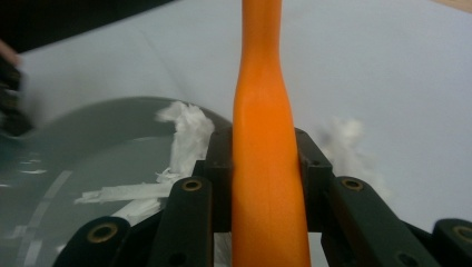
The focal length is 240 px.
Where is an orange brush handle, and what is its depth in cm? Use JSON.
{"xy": [269, 219], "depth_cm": 7.1}
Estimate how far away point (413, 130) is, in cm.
17.4
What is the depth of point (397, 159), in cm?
16.2
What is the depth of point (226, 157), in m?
0.08
